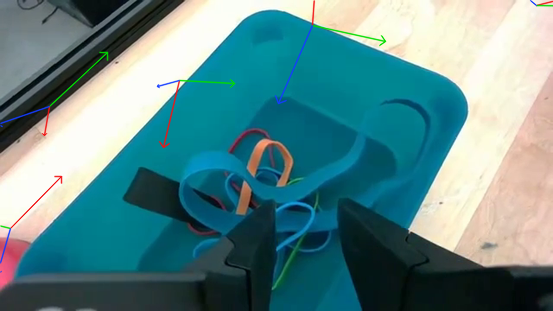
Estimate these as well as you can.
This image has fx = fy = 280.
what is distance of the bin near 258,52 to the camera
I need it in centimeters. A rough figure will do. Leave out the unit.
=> 18
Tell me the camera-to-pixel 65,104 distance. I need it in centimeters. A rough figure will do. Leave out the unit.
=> 23
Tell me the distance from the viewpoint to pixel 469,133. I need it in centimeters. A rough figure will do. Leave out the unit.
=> 19
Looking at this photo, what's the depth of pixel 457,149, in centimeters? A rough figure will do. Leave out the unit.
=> 18
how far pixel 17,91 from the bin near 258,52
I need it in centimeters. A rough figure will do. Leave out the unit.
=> 20
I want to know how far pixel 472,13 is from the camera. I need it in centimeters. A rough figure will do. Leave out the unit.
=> 23
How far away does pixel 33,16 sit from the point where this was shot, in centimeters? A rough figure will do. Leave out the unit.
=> 163
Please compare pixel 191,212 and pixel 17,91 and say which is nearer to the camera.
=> pixel 191,212
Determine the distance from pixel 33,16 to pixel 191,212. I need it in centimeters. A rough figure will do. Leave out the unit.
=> 221
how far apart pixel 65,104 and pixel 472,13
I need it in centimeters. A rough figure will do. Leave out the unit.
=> 35
